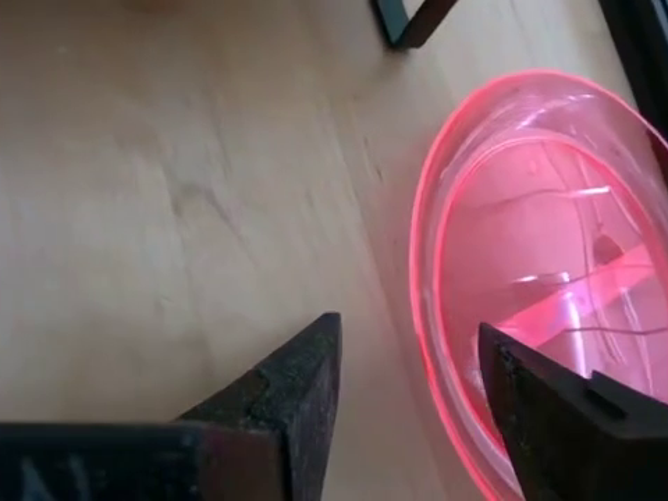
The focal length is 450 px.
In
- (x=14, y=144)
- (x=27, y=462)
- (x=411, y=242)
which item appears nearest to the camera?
(x=27, y=462)

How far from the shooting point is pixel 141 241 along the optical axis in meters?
0.096

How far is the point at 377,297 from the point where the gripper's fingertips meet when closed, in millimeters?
12

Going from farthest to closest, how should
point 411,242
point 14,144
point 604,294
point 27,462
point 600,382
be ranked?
1. point 604,294
2. point 411,242
3. point 14,144
4. point 600,382
5. point 27,462

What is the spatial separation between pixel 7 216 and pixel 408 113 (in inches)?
4.00

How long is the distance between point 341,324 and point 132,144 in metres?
0.062

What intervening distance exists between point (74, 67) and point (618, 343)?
0.173m

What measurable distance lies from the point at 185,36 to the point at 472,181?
0.285 ft

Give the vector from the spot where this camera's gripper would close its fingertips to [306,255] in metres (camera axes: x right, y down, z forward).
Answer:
(-0.023, -0.018, 0.002)

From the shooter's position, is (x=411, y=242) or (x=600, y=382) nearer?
(x=600, y=382)

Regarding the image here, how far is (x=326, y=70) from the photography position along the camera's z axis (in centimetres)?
12.6

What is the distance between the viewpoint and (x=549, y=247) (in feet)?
0.468

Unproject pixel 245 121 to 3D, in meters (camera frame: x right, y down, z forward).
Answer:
(-0.021, -0.031, 0.112)

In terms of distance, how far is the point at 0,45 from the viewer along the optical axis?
9.5 cm

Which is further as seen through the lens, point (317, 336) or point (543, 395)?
point (317, 336)

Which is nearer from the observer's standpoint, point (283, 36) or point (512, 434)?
point (512, 434)

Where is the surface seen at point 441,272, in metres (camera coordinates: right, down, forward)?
(0.030, 0.006, 0.123)

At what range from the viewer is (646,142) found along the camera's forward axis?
174 millimetres

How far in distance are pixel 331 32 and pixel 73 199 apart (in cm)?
8.2

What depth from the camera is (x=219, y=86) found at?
112 millimetres

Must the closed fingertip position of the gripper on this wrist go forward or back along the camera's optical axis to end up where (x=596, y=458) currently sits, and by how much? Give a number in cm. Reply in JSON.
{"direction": "back", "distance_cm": 5.0}

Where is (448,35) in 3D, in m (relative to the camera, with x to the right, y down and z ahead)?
(0.039, -0.072, 0.150)

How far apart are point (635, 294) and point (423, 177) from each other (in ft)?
0.309

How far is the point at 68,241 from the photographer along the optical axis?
0.091 m

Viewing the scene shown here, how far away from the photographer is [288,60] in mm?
122

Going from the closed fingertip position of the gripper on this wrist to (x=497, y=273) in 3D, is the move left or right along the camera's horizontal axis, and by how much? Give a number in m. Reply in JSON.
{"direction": "right", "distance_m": 0.031}

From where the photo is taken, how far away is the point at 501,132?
5.69 inches
